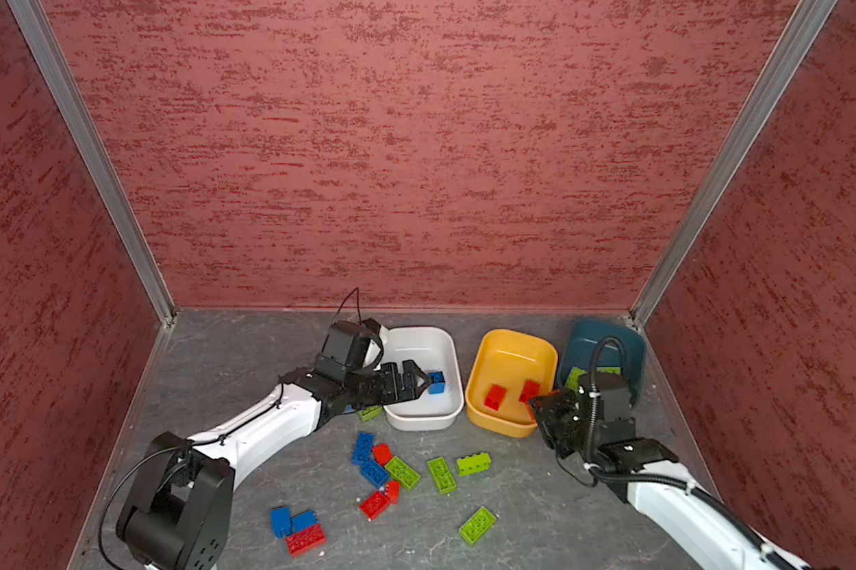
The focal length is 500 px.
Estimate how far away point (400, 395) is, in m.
0.80
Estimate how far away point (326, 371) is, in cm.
71.6
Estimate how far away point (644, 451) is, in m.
0.62
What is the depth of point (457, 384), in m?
1.02
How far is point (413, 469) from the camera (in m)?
0.96
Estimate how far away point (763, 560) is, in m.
0.46
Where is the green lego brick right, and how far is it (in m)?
(481, 462), 0.955 m
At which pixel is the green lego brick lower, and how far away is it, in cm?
(476, 527), 88.2 cm
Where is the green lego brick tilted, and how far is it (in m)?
(400, 470), 0.945 m
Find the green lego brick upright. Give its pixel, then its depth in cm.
(439, 469), 95.4 cm
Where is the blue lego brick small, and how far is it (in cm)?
(306, 520), 89.1 cm
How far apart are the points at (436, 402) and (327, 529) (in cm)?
34.8
